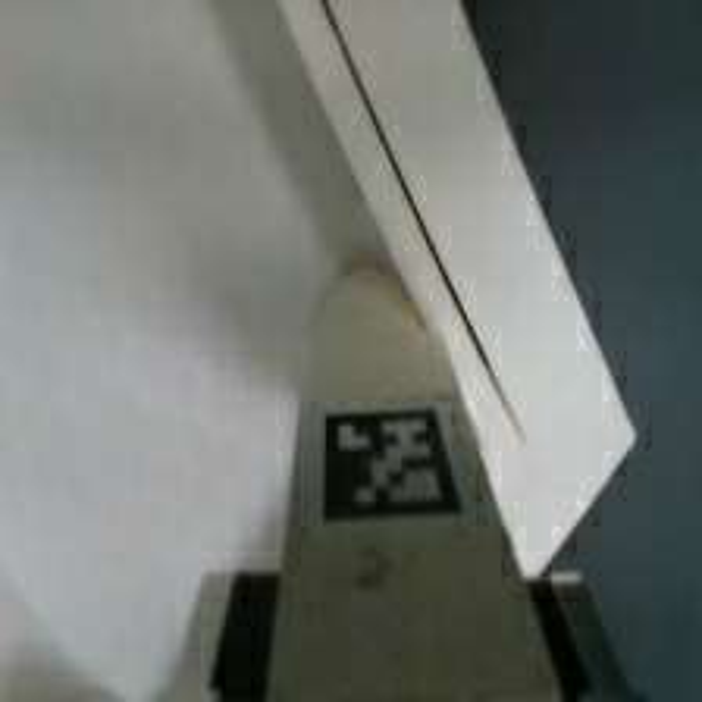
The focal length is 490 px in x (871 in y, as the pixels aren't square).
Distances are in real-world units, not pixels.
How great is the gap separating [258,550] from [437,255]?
0.245 ft

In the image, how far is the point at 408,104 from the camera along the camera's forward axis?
10.3 cm

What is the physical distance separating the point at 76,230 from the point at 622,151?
0.471ft

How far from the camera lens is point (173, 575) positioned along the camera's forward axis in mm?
147

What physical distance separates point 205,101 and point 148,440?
0.182ft

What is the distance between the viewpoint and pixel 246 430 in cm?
14.0

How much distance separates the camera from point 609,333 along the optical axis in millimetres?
144

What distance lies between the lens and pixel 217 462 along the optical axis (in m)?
0.141

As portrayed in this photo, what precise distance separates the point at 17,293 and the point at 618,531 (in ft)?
0.586

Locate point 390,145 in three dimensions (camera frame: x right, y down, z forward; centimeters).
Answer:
(0.7, -2.4, 10.5)

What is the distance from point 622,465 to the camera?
15.3 centimetres

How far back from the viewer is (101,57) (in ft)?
0.391

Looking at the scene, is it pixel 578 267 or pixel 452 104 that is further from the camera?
pixel 578 267

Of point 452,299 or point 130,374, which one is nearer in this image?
point 452,299

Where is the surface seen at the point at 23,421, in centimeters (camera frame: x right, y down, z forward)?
(-9.1, 1.2, 13.6)

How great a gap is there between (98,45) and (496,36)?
97 millimetres

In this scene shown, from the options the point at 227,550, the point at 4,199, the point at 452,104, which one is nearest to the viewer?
the point at 452,104

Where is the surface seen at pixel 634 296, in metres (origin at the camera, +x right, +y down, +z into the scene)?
(0.080, -0.008, 0.142)

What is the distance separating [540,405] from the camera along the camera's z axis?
0.364 ft

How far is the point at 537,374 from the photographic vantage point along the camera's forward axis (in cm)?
11.0

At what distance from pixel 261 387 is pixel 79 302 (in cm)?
4.8

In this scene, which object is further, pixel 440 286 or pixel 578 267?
pixel 578 267

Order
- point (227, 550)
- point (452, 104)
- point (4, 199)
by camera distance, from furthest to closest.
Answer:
point (227, 550) > point (4, 199) > point (452, 104)
